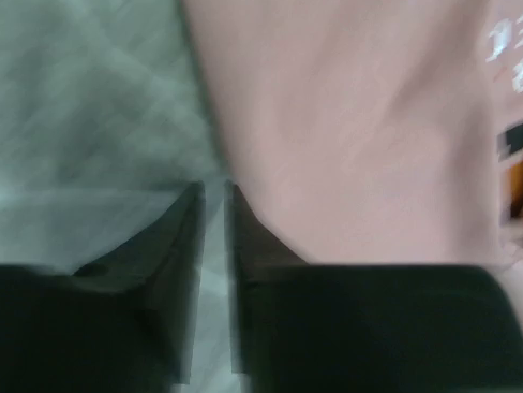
**how far to the dusty salmon-pink short-sleeved cloth t-shirt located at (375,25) from the fingertips**
84mm

